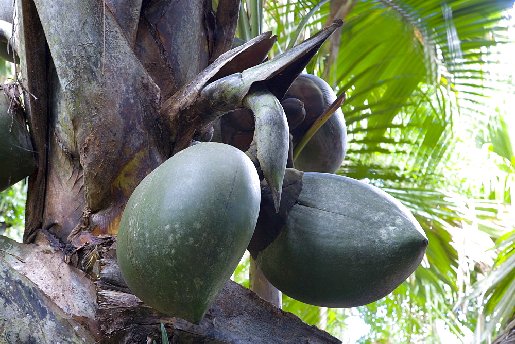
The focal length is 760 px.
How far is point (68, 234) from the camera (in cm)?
195.9
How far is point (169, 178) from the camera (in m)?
1.683
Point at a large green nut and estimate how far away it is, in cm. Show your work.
Pixel: (188, 229)
Opposite edges: (152, 306), (228, 145)
Size in pixels = sqrt((228 - 152)^2 + (306 - 145)^2) = 178 px
Actual size ≈ 38.4 cm
Distance = focal length * actual size / size in pixels = 760 * 38.4 / 178 = 164.0 cm
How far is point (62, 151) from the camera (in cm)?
200.4
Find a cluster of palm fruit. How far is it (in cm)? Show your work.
Pixel: (264, 206)
Opposite edges: (125, 209), (403, 206)
Size in pixels = sqrt((403 - 125)^2 + (209 - 206)^2) = 278 px
Actual size ≈ 68.3 cm
Distance = focal length * actual size / size in pixels = 760 * 68.3 / 278 = 186.7 cm
